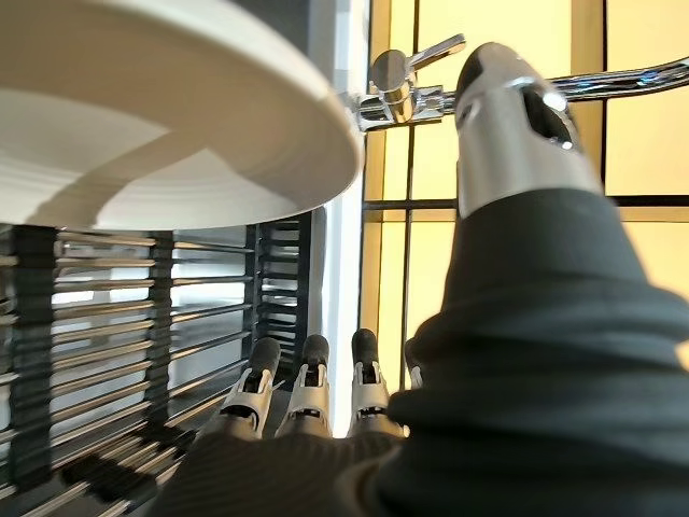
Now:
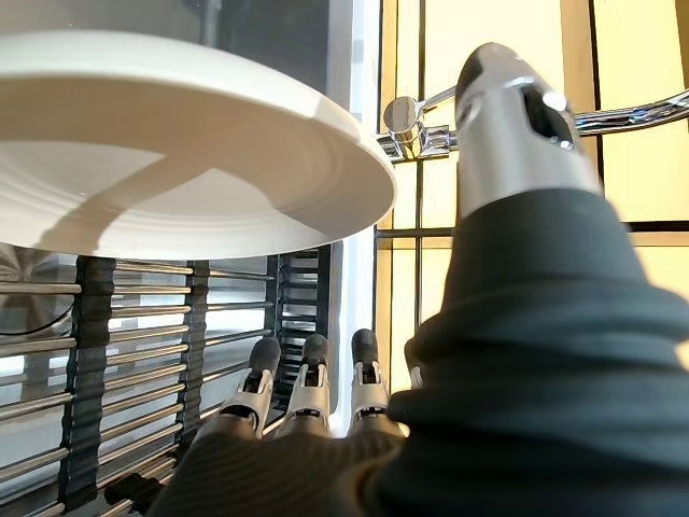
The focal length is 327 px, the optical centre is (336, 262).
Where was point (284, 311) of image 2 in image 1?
[264, 286]
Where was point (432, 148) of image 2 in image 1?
[424, 111]
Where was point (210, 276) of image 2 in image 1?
[177, 248]
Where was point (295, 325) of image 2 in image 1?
[276, 300]
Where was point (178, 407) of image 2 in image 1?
[144, 385]
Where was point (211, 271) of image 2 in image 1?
[178, 243]
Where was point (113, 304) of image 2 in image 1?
[63, 277]
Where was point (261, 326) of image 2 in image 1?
[239, 301]
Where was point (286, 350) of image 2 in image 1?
[268, 326]
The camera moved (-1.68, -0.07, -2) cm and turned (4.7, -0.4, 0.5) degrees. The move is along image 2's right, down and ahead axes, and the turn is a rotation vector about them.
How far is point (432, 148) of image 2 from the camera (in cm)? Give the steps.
Match in image 1: (424, 111)
Lens distortion: small
With the camera's turn undone = (424, 111) rotated by (-4.7, 0.4, -0.5) degrees = (422, 141)
Disparity in x = 422 - 432 = -10 px
Pixels from centre = 422 - 336 = 86 px
Depth = (focal length * move right - pixels from centre * move ahead) / disparity = (327 * (-1.68) - 86 * (-2)) / (-10) = (-549.36 - (-172)) / (-10) = -377.36 / (-10) = 37.7 cm
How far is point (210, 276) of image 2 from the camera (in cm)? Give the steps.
Match in image 1: (177, 248)
Lens distortion: small
With the camera's turn undone = (177, 248) rotated by (-4.7, 0.4, -0.5) degrees = (180, 276)
Disparity in x = 180 - 210 = -30 px
Pixels from centre = 180 - 336 = -156 px
Depth = (focal length * move right - pixels from centre * move ahead) / disparity = (327 * (-1.68) - (-156) * (-2)) / (-30) = (-549.36 - 312) / (-30) = -861.36 / (-30) = 28.7 cm
